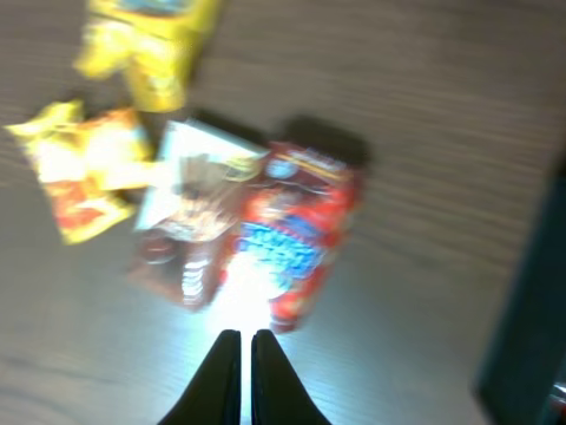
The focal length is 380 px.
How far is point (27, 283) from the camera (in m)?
0.41
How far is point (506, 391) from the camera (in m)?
0.27
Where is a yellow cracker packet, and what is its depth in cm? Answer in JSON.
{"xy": [87, 210], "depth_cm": 35.0}
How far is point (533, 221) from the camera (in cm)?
28.4
